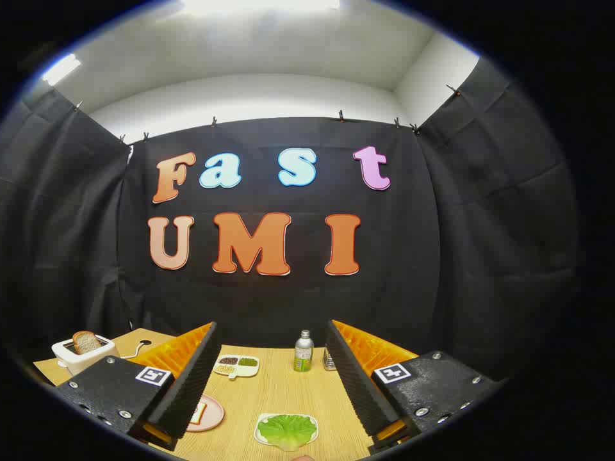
When the light wooden table at x=280, y=391 and the small white divided dish at x=237, y=366 are compared by distance to the camera, the closer is the light wooden table.
The distance from the camera to the small metal bottle at x=304, y=351 is 22.5 inches.
The scene depth at the point at x=296, y=173 is 40.1 inches.
Measured from the camera, the point at x=291, y=142 is 42.1 inches away.
The z-distance from the camera to the point at x=140, y=186 is 39.0 inches.
